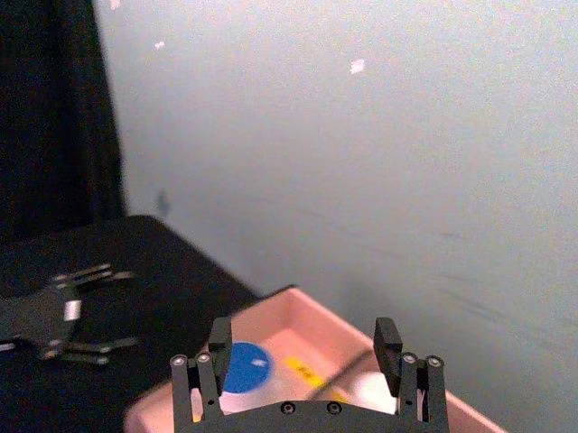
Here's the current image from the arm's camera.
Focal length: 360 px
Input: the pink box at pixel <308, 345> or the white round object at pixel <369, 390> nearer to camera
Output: the white round object
